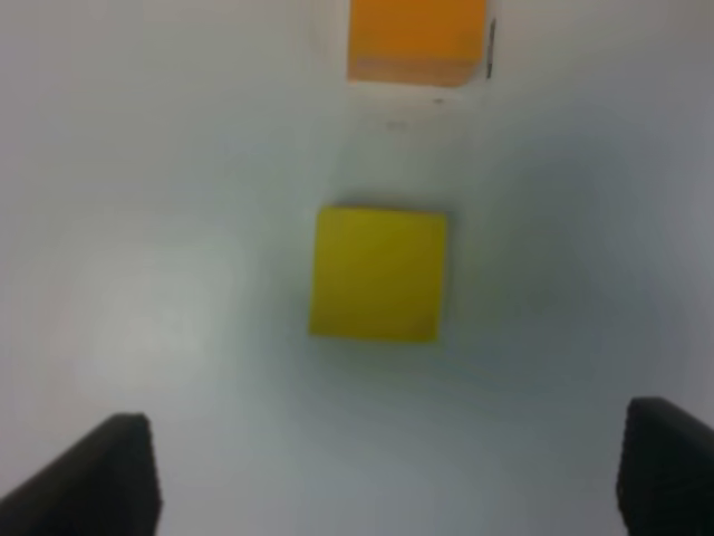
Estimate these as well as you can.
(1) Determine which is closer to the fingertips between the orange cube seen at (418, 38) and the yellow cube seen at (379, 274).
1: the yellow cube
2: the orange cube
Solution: 1
